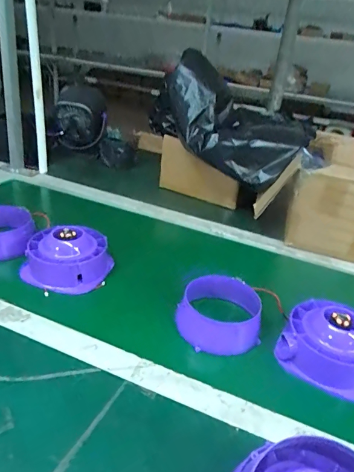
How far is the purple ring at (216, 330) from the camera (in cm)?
57.4
